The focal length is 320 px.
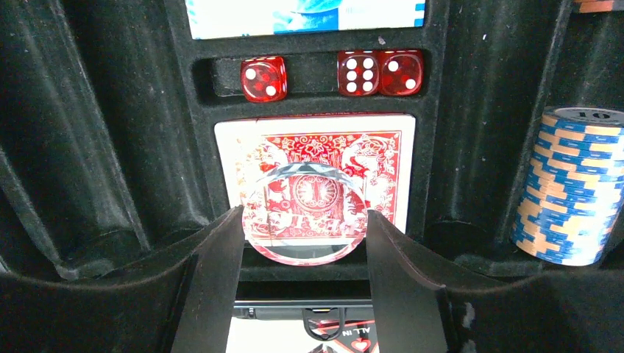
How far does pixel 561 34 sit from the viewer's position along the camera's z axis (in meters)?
0.122

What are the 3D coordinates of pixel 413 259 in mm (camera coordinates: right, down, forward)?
(26, 23, 87)

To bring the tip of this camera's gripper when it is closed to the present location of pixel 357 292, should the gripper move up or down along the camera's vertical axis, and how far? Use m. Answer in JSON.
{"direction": "down", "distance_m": 0.041}

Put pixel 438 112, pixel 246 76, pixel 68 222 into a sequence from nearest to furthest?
pixel 246 76 → pixel 438 112 → pixel 68 222

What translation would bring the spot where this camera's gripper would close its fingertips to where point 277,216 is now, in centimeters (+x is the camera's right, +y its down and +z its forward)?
(-1.4, 0.2, 0.7)

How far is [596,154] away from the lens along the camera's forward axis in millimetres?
125

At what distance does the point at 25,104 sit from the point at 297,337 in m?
0.228

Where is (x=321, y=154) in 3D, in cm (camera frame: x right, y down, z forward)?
(0.2, -1.0, 14.9)

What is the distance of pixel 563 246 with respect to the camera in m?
0.144

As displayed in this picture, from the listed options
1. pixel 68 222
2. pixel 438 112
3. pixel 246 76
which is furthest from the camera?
pixel 68 222

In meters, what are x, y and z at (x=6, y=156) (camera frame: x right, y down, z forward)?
(-0.143, -0.009, 0.145)

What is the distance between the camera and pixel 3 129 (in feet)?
0.470

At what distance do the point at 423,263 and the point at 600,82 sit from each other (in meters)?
0.137

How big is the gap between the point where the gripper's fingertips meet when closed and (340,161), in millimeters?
30

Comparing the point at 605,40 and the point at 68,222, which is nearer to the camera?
the point at 605,40

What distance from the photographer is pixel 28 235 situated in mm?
163

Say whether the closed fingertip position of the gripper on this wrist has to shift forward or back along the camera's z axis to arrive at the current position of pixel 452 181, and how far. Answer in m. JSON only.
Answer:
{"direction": "forward", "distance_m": 0.024}

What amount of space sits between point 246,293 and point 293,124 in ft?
0.292

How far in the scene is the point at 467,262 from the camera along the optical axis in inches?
6.40

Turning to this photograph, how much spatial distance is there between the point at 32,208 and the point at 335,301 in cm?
15.8

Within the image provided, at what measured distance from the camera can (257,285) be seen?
0.543 feet

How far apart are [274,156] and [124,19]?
8.7 cm

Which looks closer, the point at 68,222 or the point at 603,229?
the point at 603,229

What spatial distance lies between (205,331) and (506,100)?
0.154 meters

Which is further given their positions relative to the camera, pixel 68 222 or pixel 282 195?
pixel 68 222

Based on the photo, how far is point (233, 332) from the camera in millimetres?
252

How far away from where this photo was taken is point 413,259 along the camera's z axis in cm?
8.7
